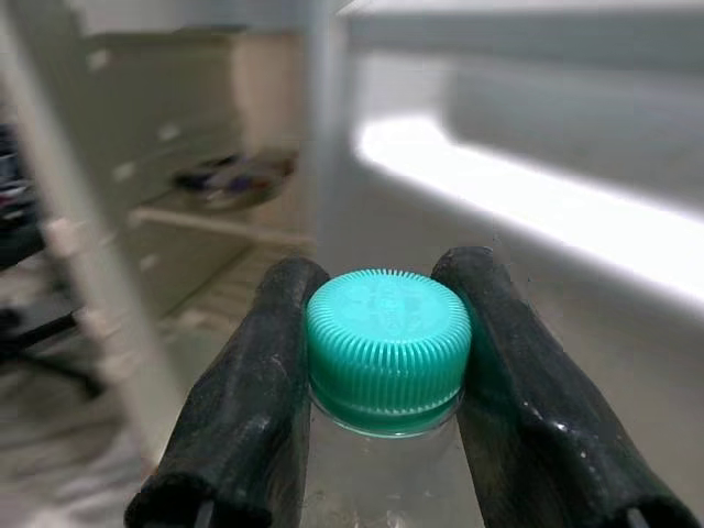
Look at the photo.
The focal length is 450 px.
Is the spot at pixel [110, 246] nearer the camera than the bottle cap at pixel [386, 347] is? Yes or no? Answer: no
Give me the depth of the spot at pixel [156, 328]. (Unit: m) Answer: 0.658 m
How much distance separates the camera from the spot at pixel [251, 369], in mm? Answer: 62 mm
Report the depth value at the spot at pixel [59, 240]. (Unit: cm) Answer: 51.6 cm
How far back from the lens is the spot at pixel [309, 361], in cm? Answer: 7.5 cm
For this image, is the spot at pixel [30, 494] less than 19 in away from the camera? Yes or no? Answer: no
